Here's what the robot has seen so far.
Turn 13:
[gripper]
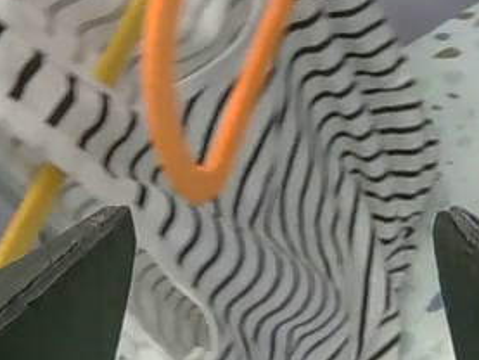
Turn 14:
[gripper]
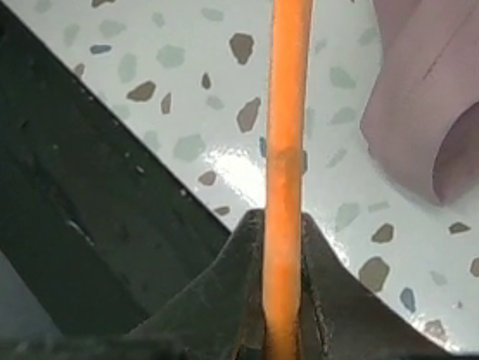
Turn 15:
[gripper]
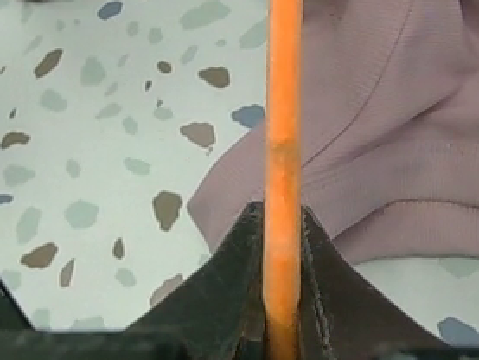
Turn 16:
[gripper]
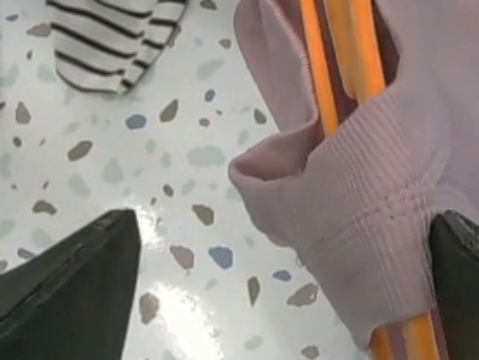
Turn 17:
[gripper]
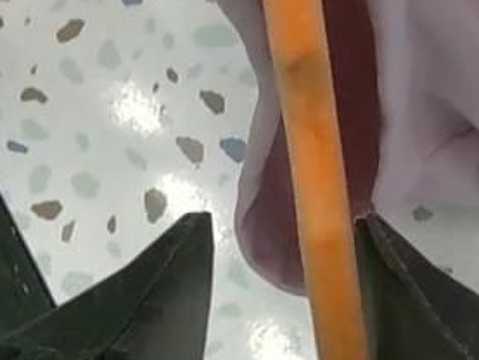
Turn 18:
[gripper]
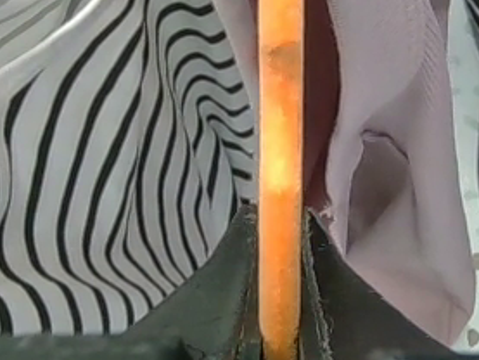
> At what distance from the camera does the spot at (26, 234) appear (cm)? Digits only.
21.4
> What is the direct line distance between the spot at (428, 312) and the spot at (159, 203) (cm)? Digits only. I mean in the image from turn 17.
32.3
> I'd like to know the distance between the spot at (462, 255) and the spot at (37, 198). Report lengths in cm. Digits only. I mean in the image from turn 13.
17.2
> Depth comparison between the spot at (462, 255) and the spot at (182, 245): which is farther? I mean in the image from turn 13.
spot at (182, 245)
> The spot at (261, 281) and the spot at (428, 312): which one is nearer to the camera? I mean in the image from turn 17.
spot at (428, 312)
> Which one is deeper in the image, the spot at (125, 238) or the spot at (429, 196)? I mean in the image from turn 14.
spot at (125, 238)
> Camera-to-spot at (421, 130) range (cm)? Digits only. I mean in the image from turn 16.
14.5
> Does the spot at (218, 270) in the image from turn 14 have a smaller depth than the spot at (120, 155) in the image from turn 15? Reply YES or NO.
YES
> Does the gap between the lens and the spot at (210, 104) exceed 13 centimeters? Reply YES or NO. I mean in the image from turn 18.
YES
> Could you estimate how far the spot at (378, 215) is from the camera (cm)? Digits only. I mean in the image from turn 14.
33.6
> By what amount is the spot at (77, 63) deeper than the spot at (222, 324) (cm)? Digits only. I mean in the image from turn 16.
7.9
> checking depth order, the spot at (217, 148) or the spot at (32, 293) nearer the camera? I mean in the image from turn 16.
spot at (32, 293)
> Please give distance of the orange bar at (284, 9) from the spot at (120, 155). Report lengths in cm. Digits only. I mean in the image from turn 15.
24.1
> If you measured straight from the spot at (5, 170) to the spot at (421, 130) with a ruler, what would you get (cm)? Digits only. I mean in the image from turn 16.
42.1
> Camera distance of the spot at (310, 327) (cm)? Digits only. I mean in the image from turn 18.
8.4
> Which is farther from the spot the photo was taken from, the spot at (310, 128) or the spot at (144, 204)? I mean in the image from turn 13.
spot at (310, 128)
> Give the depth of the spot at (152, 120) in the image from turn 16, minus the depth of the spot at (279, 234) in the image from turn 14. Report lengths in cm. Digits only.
39.4
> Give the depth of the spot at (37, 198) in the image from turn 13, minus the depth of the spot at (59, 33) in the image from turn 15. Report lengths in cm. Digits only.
-13.8
